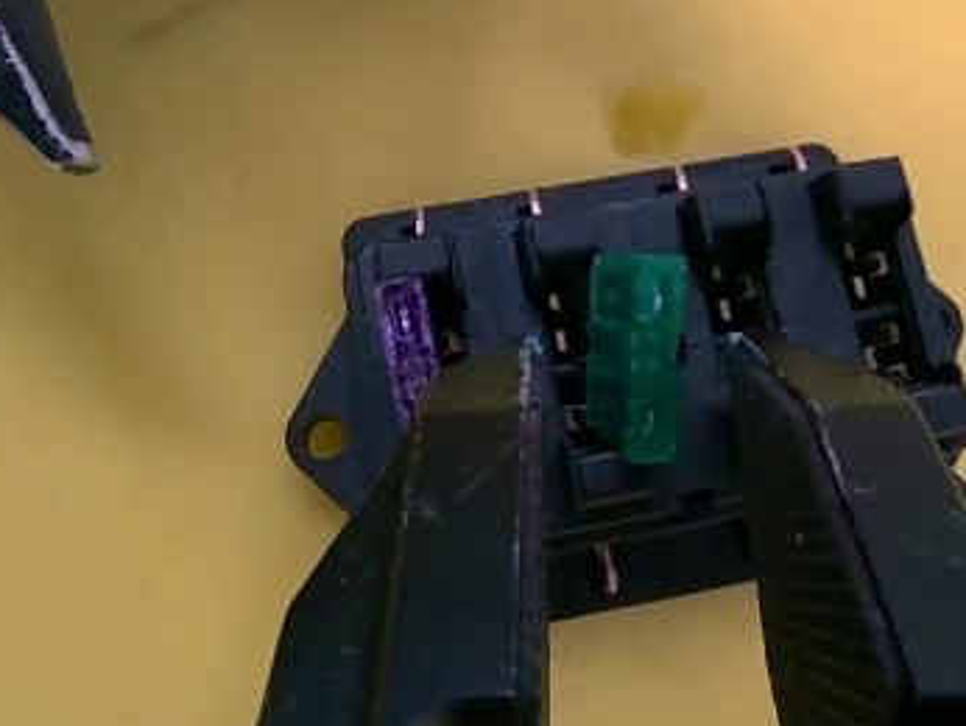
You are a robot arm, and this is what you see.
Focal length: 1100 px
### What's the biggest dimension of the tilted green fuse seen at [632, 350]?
2.1 cm

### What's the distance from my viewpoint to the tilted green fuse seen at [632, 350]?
10.9 cm

